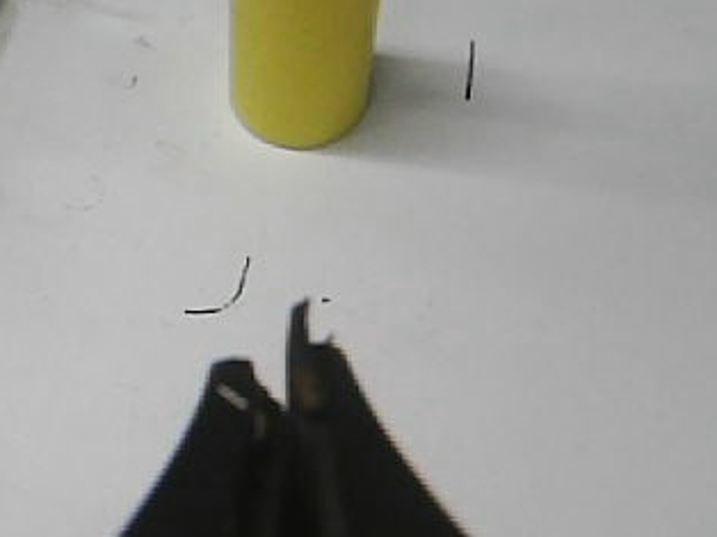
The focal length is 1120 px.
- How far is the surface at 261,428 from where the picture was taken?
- 97 mm
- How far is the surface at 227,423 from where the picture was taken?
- 97 mm
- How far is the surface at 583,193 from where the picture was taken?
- 497 mm
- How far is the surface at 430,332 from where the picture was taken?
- 453 mm
